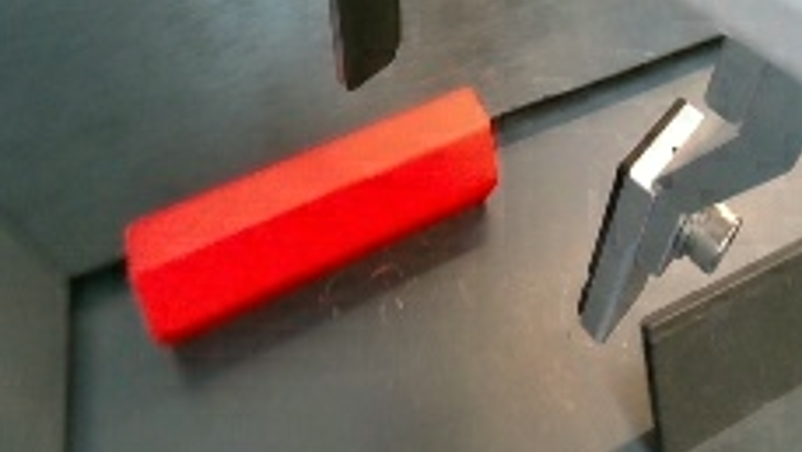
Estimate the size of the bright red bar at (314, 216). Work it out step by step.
Physical span ≈ 14.8 cm
Opposite edges: (137, 289), (493, 143)
Span in pixels = √((493 − 137)² + (289 − 143)²) = 385 px
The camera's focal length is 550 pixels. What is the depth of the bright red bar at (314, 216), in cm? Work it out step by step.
Distance from the camera = focal length × physical span / span in pixels = 550 × 14.8 / 385 = 21.1 cm
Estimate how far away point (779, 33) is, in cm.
6.1
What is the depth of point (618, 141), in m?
0.28
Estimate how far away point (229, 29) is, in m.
0.24
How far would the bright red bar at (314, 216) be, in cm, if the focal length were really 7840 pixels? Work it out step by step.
Distance from the camera = focal length × physical span / span in pixels = 7840 × 14.8 / 385 = 301.4 cm
